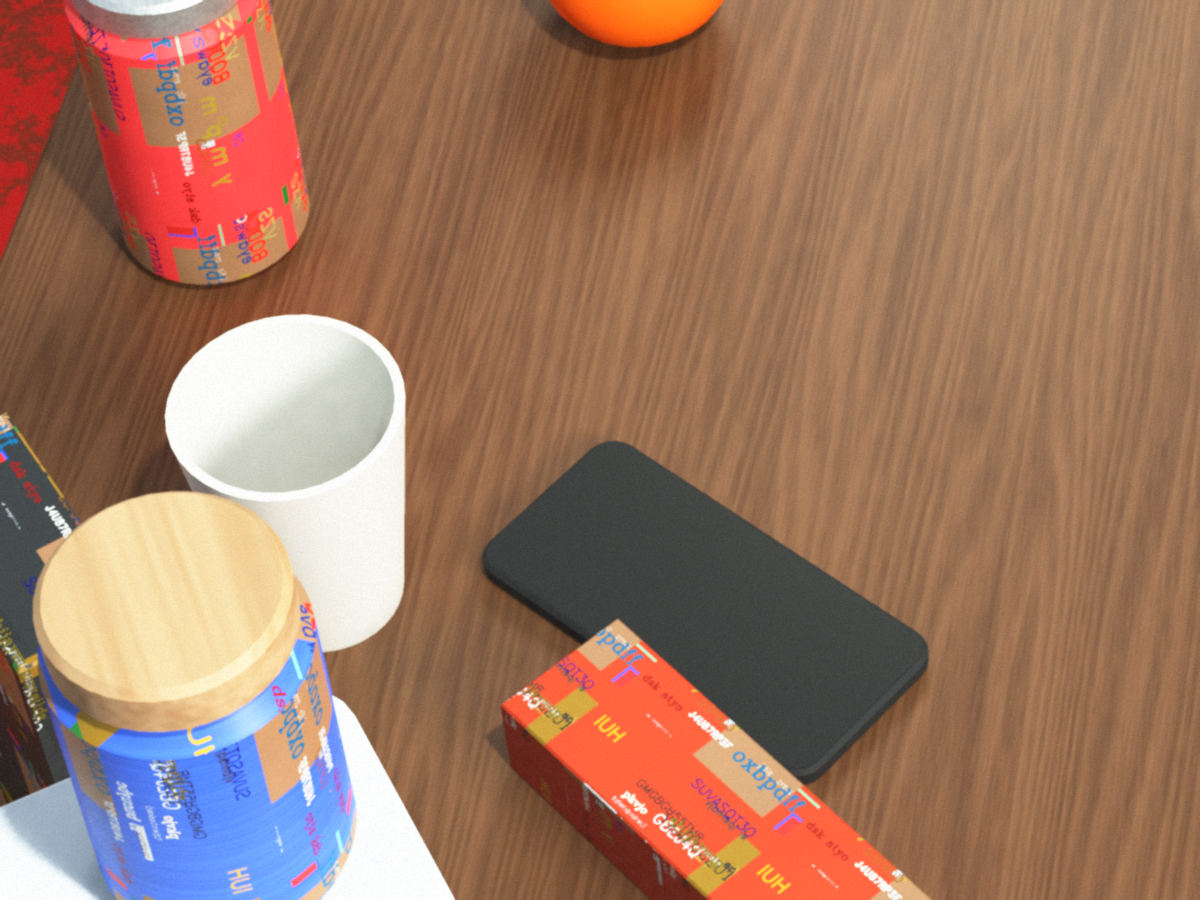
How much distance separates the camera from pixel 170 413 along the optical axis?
1.209 metres

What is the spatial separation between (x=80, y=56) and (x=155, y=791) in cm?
51.6

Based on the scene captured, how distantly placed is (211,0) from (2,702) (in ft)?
0.937

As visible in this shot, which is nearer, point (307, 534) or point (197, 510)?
point (197, 510)

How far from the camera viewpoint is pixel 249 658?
0.813 meters

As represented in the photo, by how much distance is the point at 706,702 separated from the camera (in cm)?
119.7

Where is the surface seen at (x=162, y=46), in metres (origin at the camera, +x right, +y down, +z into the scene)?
(-0.144, -0.133, 1.274)

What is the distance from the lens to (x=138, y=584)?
826 mm

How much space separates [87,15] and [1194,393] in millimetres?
391

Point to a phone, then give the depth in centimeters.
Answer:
[709, 604], 125.4 centimeters

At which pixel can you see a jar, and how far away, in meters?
(194, 704), 0.812 meters

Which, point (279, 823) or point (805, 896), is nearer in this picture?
point (279, 823)

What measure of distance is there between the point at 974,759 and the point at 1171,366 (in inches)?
6.88

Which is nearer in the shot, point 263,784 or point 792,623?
point 263,784

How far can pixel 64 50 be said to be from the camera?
2327 millimetres

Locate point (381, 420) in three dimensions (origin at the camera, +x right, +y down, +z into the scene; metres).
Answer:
(-0.070, -0.009, 1.239)

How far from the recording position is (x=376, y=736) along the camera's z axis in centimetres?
124.1

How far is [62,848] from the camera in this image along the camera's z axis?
90.4 cm

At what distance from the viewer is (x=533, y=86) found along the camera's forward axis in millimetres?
1419
